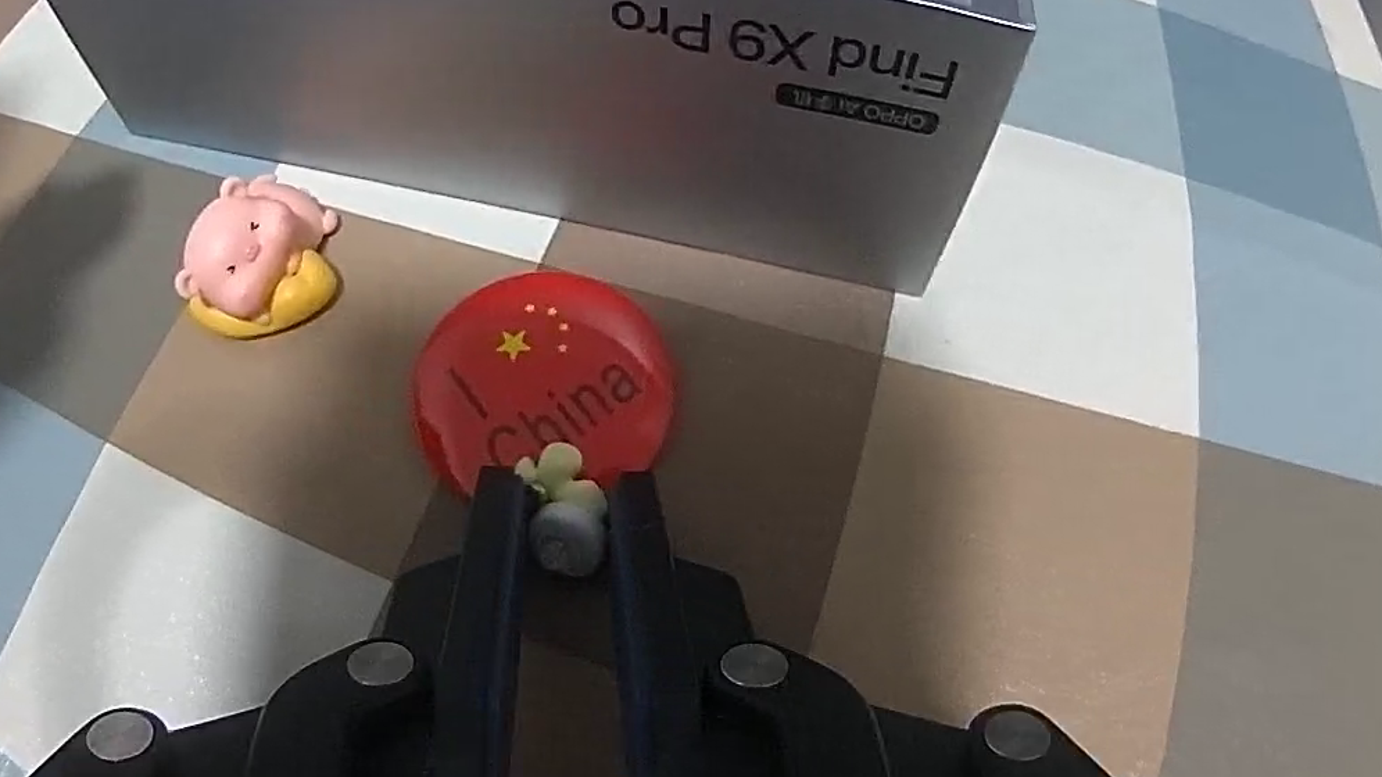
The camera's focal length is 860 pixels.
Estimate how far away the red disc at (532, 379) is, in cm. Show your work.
Actual size ≈ 4.1 cm
Edge pixels: (413, 387), (672, 371)
Size in the image = √((672 - 413)² + (387 - 371)²) = 259 px
Distance = focal length · actual size / size in the image = 860 · 4.1 / 259 = 13.6 cm
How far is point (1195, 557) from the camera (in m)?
0.110
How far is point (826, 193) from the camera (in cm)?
12.9
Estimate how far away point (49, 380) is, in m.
0.149
